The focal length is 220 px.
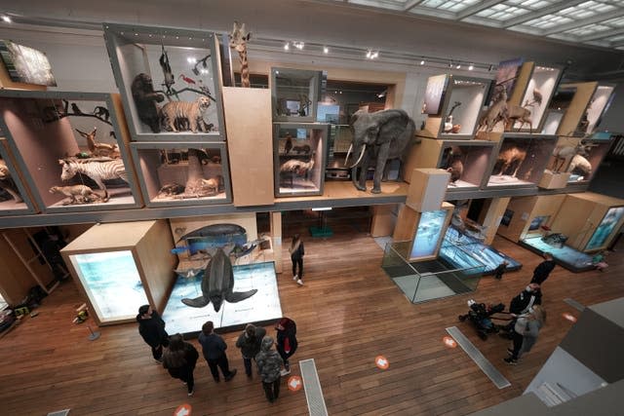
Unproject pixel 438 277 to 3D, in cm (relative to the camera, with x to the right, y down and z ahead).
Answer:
(328, 180, 577)

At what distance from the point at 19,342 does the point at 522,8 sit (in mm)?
12733

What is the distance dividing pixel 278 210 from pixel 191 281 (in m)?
2.70

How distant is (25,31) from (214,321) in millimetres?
7364

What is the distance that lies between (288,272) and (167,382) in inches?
125

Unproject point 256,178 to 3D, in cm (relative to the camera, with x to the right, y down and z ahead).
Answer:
(-115, -61, 463)

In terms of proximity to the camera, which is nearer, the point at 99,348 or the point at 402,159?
the point at 99,348

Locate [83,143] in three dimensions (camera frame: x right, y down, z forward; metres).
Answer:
(-4.87, -1.37, 4.73)

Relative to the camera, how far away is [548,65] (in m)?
5.58

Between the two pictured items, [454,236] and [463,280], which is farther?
[454,236]

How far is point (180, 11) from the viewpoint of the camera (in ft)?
16.7

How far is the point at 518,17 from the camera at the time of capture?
5.59 metres

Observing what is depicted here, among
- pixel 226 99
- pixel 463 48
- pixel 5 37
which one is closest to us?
pixel 226 99

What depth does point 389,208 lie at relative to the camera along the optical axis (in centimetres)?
768

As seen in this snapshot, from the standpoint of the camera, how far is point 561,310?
17.2ft

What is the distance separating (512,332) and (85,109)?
31.4 feet

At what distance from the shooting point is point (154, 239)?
454cm

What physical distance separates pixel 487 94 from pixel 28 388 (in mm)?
10920

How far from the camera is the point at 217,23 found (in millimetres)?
5352

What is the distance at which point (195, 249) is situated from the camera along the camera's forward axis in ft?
17.8

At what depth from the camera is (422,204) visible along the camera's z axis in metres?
5.64

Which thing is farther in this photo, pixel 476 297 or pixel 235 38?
pixel 476 297

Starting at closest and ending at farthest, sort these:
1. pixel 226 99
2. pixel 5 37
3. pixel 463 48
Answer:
1. pixel 226 99
2. pixel 5 37
3. pixel 463 48
